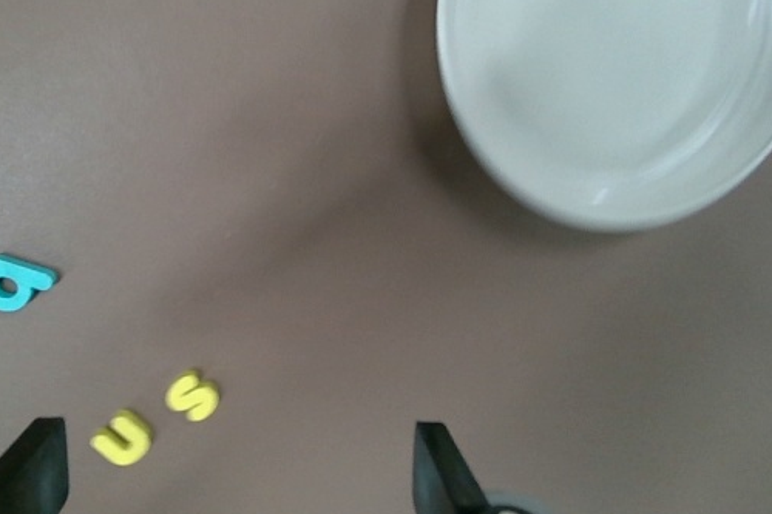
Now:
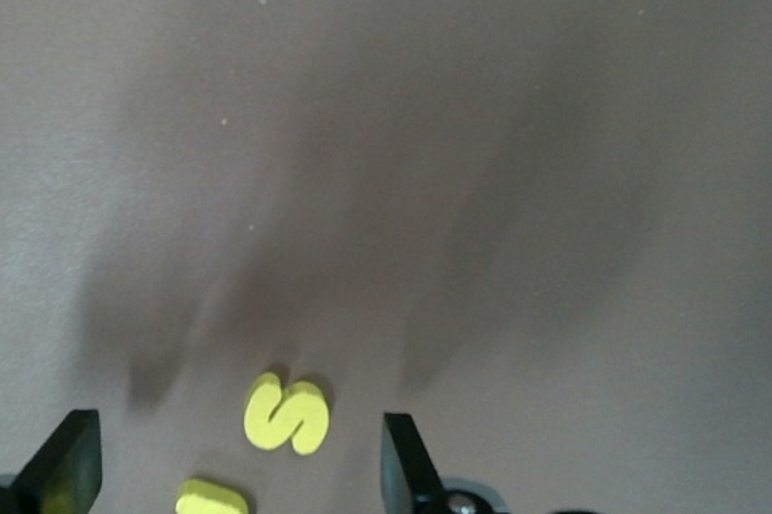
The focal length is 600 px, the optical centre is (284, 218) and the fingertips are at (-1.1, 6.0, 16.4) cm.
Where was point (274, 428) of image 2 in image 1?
[182, 401]
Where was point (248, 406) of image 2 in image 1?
[172, 385]
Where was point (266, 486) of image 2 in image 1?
[165, 429]
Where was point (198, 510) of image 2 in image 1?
[123, 427]
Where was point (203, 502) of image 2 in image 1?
[127, 424]
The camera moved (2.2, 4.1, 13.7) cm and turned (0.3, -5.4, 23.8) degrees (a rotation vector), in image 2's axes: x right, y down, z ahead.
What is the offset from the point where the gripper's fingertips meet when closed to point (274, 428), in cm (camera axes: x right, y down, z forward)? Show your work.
Match in image 1: (182, 401)
Lens distortion: small
With the camera's turn undone = (182, 401) rotated by (-0.3, 5.4, -23.8) degrees = (320, 417)
Shift in x = 320 - 274 = 46 px
Pixels from centre = 320 - 284 = 36 px
Depth = (focal length * move right - pixels from centre * move ahead) / shift = (600 * 2.2 - 36 * 13.7) / 46 = (1320 - 493.2) / 46 = 826.8 / 46 = 18.0 cm
Right of the camera = (x - centre x) * depth / focal length = (274 - 284) * 18.0 / 600 = -0.3 cm
Down from the camera = (y - centre y) * depth / focal length = (428 - 218) * 18.0 / 600 = 6.3 cm
From the fingertips = (right, down, depth) - fingertips = (-0.3, 6.3, 18.0) - (-1.1, 6.0, 16.4) = (0.8, 0.3, 1.6) cm
Is that point where the fingertips would close? no
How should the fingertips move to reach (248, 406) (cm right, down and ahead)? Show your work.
Match in image 1: (172, 385)
Lens distortion: small
With the camera's turn undone = (172, 385) rotated by (-0.3, 5.4, -23.8) degrees = (305, 406)
Shift in x = 305 - 248 = 57 px
Pixels from centre = 305 - 284 = 21 px
Depth = (focal length * move right - pixels from centre * move ahead) / shift = (600 * 2.2 - 21 * 13.7) / 57 = (1320 - 287.7) / 57 = 1032.3 / 57 = 18.1 cm
Right of the camera = (x - centre x) * depth / focal length = (248 - 284) * 18.1 / 600 = -1.1 cm
Down from the camera = (y - centre y) * depth / focal length = (406 - 218) * 18.1 / 600 = 5.7 cm
From the fingertips = (right, down, depth) - fingertips = (-1.1, 5.7, 18.1) - (-1.1, 6.0, 16.4) = (0.0, -0.3, 1.7) cm
Is that point where the fingertips would close? no
